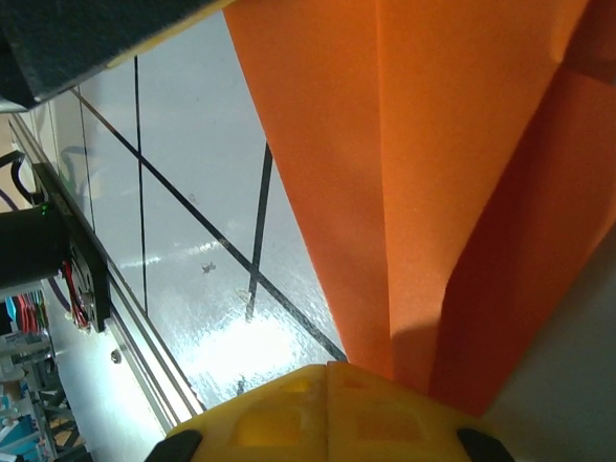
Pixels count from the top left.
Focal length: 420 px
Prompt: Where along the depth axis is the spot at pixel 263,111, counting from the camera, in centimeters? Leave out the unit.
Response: 10.7

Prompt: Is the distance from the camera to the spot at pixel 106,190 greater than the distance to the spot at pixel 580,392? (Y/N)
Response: Y

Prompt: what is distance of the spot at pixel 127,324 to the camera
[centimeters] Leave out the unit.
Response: 28.6

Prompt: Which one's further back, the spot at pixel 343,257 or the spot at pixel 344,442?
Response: spot at pixel 343,257

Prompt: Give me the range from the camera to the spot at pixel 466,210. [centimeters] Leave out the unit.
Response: 6.6

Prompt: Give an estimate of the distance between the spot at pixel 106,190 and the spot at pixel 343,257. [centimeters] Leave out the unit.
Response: 21.0

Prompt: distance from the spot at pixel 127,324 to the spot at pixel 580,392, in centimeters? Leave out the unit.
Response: 28.2

